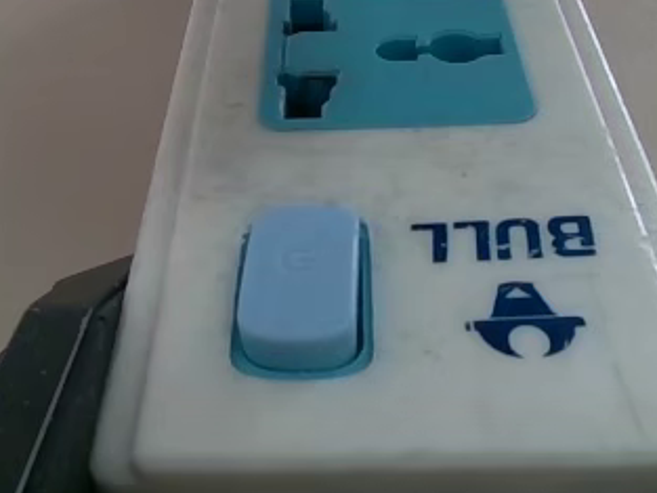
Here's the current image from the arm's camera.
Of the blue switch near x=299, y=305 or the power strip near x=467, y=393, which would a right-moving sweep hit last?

the power strip

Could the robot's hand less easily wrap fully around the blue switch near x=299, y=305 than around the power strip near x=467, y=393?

no

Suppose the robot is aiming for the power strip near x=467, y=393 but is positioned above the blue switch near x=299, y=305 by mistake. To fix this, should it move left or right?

right

